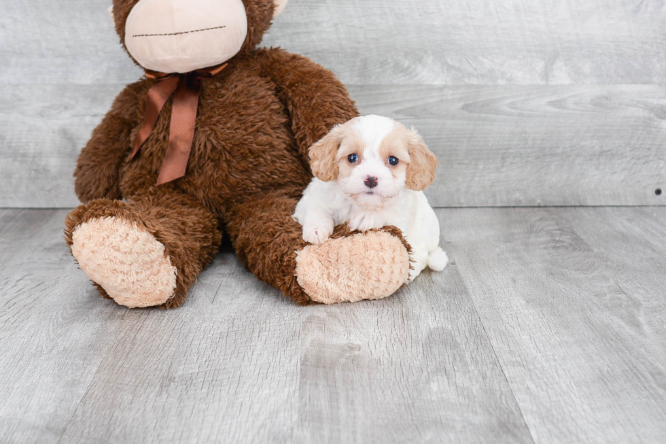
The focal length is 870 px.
> I need the width of the tan foot pad at pixel (x=353, y=268).
About 0.09 meters, judging by the image.
> How much length does the brown ribbon bow have?
0.18 meters, roughly.
> Judging by the image, how wide do you think the ribbon tail at pixel (x=180, y=130) is?
Something like 0.04 meters.
> How long would a straight line from the ribbon tail at pixel (x=180, y=130) to the white and tan puppy at pixel (x=374, y=187) be?
Approximately 0.36 meters.
> The tan foot pad at pixel (x=353, y=268) is how far from the camera?
Estimated at 1.26 meters.
